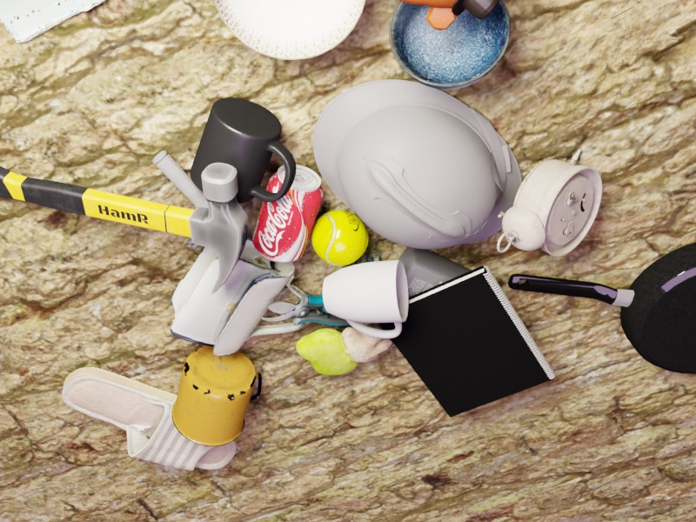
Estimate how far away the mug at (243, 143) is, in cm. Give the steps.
Edge pixels: (242, 99), (242, 203)
Actual span ≈ 11.2 cm
Apparent span = 203 − 99 = 104 px
Focal length ≈ 800 px
Distance from the camera = focal length × actual span / apparent span = 800 × 11.2 / 104 = 86.2 cm
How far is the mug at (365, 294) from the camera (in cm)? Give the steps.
Edge pixels: (322, 299), (408, 299)
Actual span ≈ 10.2 cm
Apparent span = 408 − 322 = 86 px
Distance from the camera = focal length × actual span / apparent span = 800 × 10.2 / 86 = 94.9 cm
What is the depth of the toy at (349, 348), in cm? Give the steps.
Edge pixels: (295, 347), (392, 344)
Actual span ≈ 12.7 cm
Apparent span = √((392 − 295)² + (347 − 344)²) = 97 px
Distance from the camera = focal length × actual span / apparent span = 800 × 12.7 / 97 = 104.7 cm
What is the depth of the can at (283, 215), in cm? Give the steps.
Edge pixels: (301, 165), (276, 262)
Actual span ≈ 11.5 cm
Apparent span = √((301 − 276)² + (262 − 165)²) = 100 px
Distance from the camera = focal length × actual span / apparent span = 800 × 11.5 / 100 = 92.0 cm
